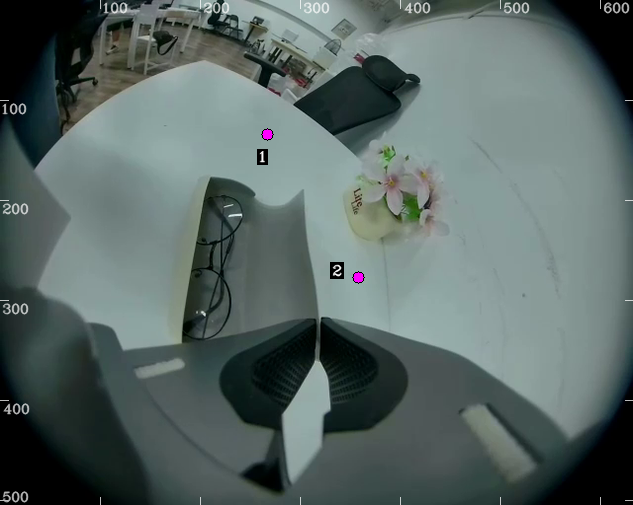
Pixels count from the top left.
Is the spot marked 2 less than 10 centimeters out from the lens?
nope
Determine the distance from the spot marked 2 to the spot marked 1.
28.5 centimeters
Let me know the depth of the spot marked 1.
20.5 centimeters
